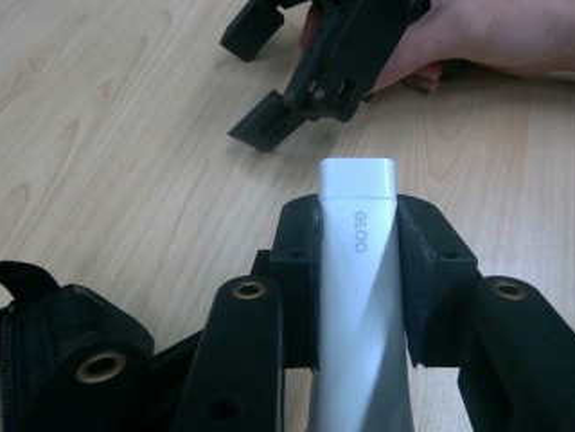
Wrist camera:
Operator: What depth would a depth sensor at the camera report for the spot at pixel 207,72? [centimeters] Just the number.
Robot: 26.9
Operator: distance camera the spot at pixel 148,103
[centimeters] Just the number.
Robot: 25.9
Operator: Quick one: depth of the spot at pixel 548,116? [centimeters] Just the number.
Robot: 22.9
